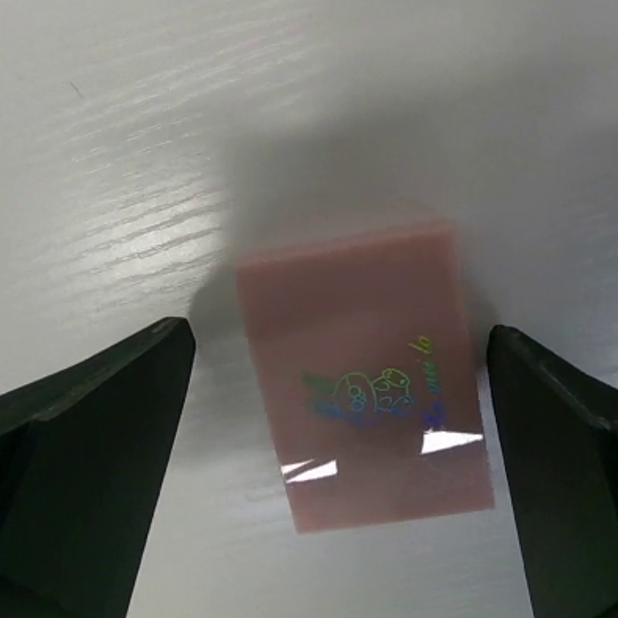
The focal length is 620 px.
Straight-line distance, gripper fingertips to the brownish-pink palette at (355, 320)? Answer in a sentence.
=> The straight-line distance between the gripper tips and the brownish-pink palette at (355, 320) is 1.7 centimeters.
